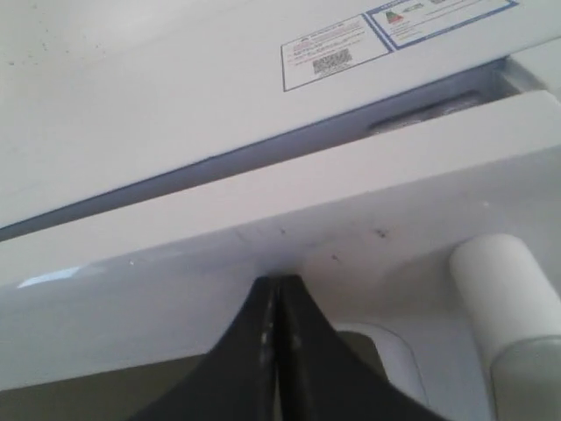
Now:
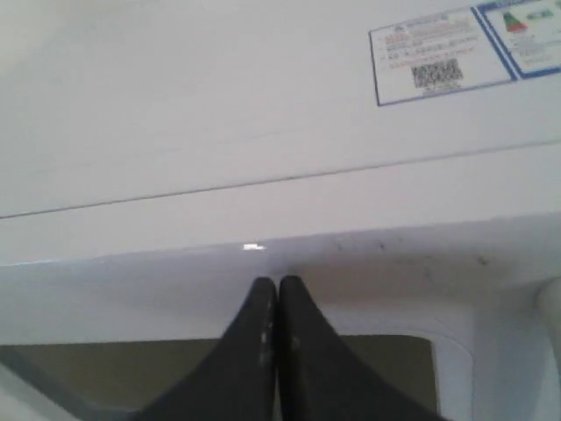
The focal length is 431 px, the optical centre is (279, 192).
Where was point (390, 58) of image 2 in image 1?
[296, 59]
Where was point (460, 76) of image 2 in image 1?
[350, 59]
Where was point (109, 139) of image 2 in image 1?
[49, 165]
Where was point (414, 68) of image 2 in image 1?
[314, 62]
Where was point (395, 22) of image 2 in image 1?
[302, 35]
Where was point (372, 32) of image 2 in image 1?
[283, 45]
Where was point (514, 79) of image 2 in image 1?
[391, 51]
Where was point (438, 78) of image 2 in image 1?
[333, 64]
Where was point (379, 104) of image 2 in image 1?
[285, 90]
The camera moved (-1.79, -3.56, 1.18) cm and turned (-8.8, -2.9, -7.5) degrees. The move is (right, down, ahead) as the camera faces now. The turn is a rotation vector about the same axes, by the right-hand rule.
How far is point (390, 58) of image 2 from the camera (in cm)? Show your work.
Match in image 1: (296, 59)
Lens distortion: small
Without the rotation = (296, 59) rotated by (8.8, 2.9, 7.5) degrees = (343, -13)
Disparity in y = -13 − 58 = -71 px
Pixels from centre = -13 − 192 = -205 px
Depth = (focal length × move down − pixels from centre × move ahead) / disparity = (431 × (-3.56) − (-205) × 1.18) / (-71) = (-1534.36 − (-241.9)) / (-71) = -1292.46 / (-71) = 18.2 cm
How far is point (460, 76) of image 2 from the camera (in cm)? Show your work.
Match in image 1: (350, 59)
Lens distortion: small
Without the rotation = (350, 59) rotated by (8.8, 2.9, 7.5) degrees = (400, -7)
Disparity in y = -7 − 76 = -83 px
Pixels from centre = -7 − 192 = -199 px
Depth = (focal length × move down − pixels from centre × move ahead) / disparity = (431 × (-3.56) − (-199) × 1.18) / (-83) = (-1534.36 − (-234.82)) / (-83) = -1299.54 / (-83) = 15.7 cm
